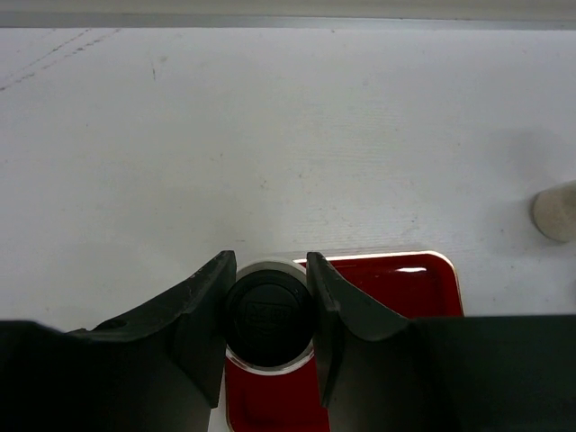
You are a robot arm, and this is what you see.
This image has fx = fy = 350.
Report the depth value at point (81, 20).
A: 28.6 centimeters
B: 64.7 centimeters
C: 43.1 centimeters
C: 43.1 centimeters
How distant is point (388, 104) from point (396, 77)?
A: 2.7 centimeters
B: 3.9 centimeters
C: 1.8 centimeters
B: 3.9 centimeters
Give the depth of point (514, 409) relative to the camera.
A: 2.9 centimeters
B: 15.0 centimeters
C: 8.6 centimeters
D: 5.0 centimeters
A: 2.9 centimeters
checking depth order, point (364, 152) or point (488, 323) nearer the camera?
A: point (488, 323)
B: point (364, 152)
A: point (488, 323)
What distance is there between point (81, 20) and point (165, 181)?
A: 11.8 centimeters
B: 49.4 centimeters
C: 24.2 centimeters
D: 5.8 centimeters
C: 24.2 centimeters
